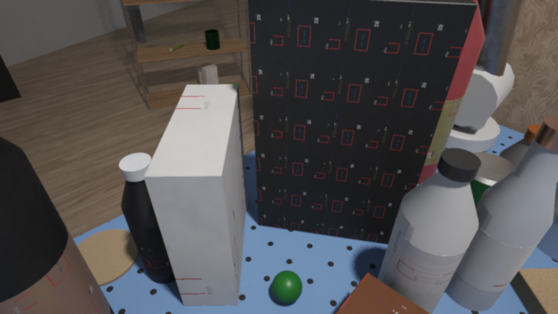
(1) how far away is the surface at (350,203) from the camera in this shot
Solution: 428 mm
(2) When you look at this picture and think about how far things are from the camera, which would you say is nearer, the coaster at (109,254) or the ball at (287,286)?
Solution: The ball
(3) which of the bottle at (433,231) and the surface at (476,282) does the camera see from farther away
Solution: The surface at (476,282)
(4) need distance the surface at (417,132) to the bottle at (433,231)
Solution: 110 mm
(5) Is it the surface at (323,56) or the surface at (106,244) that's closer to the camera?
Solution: The surface at (323,56)
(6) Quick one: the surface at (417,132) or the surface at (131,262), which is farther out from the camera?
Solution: The surface at (131,262)
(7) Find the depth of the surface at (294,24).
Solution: 310 mm
